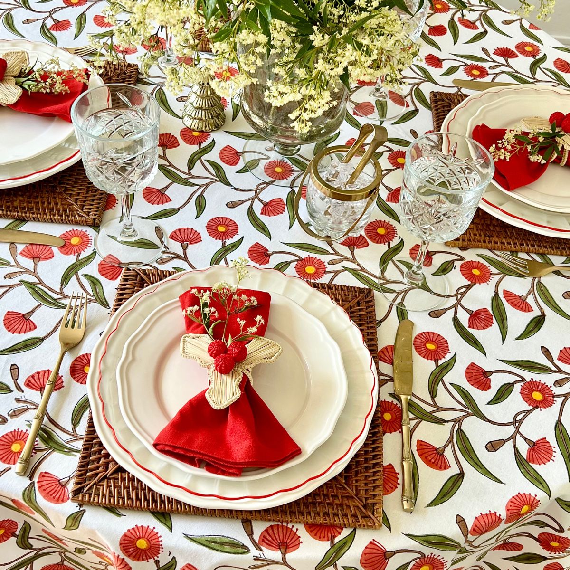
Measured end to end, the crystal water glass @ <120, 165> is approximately 19.9 cm.
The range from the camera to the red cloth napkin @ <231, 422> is 81.5 cm.
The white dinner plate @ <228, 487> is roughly 26.9 cm across.
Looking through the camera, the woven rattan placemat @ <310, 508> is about 81.6 cm away.
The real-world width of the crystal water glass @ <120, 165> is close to 7.9 cm.
